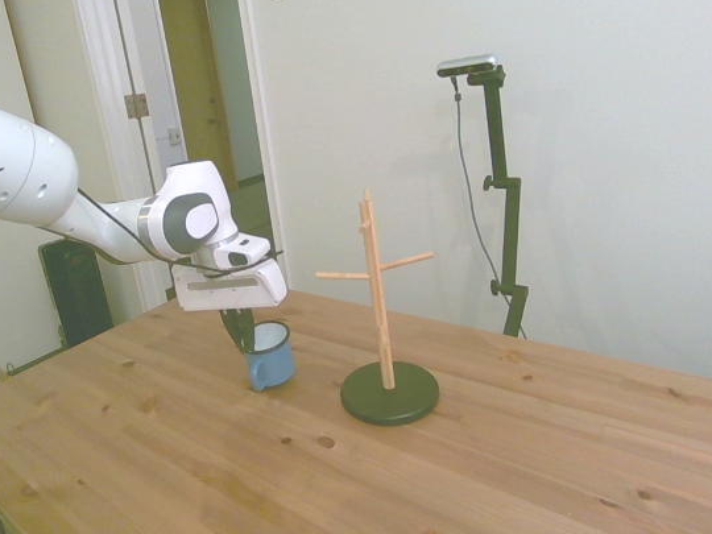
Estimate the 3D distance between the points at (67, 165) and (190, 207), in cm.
19.8
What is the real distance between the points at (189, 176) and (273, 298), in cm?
23.2
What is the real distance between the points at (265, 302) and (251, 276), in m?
0.05
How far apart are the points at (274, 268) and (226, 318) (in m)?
0.14
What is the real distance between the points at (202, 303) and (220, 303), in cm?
3.7
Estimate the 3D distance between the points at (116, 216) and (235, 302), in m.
0.24
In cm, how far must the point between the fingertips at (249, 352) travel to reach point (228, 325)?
6.5
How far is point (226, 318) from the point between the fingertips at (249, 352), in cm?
7.7
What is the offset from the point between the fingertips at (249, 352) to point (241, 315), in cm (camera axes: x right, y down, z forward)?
-1.0, -7.1, -3.6
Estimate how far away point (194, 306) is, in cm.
89.8
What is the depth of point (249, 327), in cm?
88.8
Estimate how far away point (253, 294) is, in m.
0.84
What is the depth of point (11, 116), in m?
0.53
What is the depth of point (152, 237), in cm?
72.4
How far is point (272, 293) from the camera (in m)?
0.82
